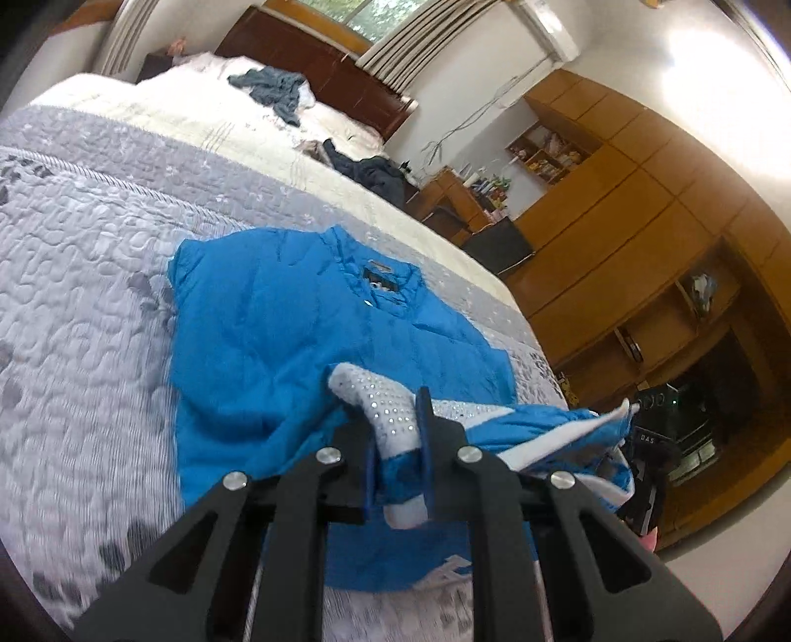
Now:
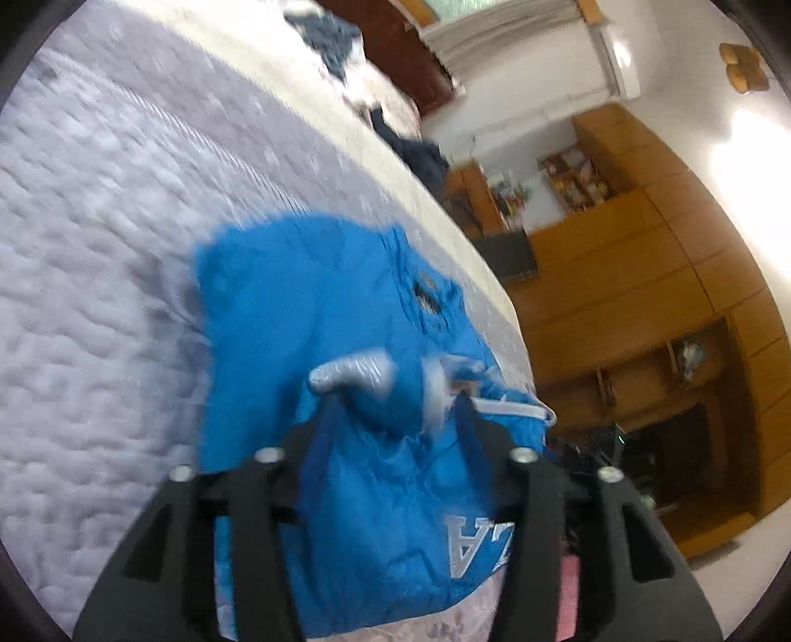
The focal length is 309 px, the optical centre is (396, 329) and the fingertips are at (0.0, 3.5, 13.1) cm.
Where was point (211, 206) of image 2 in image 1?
[178, 237]
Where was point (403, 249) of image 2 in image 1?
[344, 242]
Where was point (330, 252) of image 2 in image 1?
[272, 250]
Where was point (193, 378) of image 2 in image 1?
[170, 341]
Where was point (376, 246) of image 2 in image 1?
[316, 242]
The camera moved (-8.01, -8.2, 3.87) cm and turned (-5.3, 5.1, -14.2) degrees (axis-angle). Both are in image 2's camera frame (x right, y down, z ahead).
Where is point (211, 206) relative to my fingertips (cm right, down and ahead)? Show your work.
Same point in image 1: (178, 237)
Lens distortion: too large to triangulate
Depth by eye ≈ 18.2 cm
Right of the camera ≈ -13.5 cm
Down from the camera ≈ -9.0 cm
Offset = (right, down, depth) - fingertips = (-13.5, -9.0, 18.2) - (0.0, 3.5, 13.1) = (-13.5, -12.5, 5.1) cm
Would closing now pinch that exact spot? no
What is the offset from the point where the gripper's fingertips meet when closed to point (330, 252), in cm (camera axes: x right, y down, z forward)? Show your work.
Same point in image 1: (272, 250)
Lens distortion: too large to triangulate
Depth by eye ≈ 24.5 cm
Right of the camera ≈ -5.4 cm
Down from the camera ≈ -6.4 cm
Offset = (right, down, depth) - fingertips = (-5.4, -6.4, 24.5) - (0.0, 3.5, 13.1) = (-5.4, -9.9, 11.4) cm
Would closing now pinch that exact spot? no
